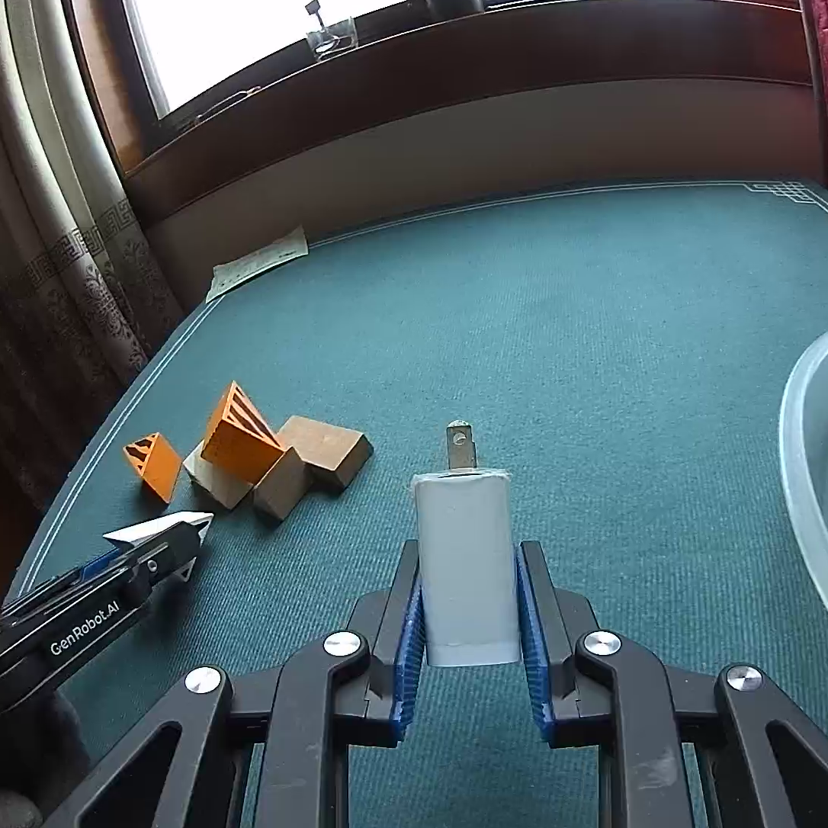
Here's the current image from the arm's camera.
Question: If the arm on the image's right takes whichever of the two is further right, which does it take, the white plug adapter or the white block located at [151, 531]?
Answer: the white plug adapter

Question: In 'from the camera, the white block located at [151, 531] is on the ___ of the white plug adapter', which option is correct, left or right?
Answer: left

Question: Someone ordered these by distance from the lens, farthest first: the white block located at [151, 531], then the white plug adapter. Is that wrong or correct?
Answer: correct

